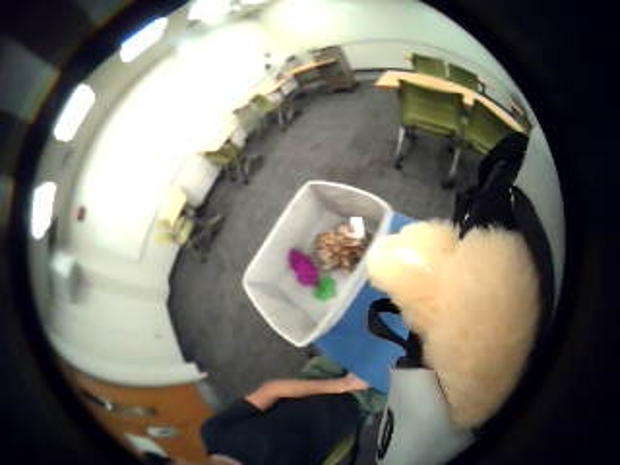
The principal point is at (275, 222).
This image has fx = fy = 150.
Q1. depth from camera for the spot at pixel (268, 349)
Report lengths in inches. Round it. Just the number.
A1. 40

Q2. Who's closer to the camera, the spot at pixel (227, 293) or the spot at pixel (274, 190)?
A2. spot at pixel (227, 293)

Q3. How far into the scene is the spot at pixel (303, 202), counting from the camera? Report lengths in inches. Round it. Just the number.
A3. 16

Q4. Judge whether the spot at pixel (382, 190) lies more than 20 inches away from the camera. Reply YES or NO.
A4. YES.

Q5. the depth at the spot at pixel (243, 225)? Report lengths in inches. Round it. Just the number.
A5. 69

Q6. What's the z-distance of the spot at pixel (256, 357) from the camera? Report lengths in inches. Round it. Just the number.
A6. 40

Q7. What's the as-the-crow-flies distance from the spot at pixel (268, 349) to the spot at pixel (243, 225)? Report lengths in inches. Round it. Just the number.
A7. 52

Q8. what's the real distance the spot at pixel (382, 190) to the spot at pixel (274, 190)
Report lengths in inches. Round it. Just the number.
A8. 44

